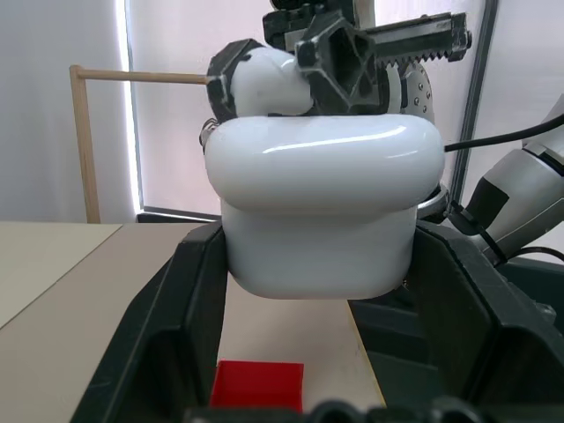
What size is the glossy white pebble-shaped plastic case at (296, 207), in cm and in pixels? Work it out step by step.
True size: about 4.6 cm
Endpoints: (222, 209), (416, 205)
Size in pixels = sqrt((416 - 222)^2 + (209 - 205)^2) = 194 px
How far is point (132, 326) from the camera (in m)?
0.062
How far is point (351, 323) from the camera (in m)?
0.399
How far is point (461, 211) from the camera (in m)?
0.304
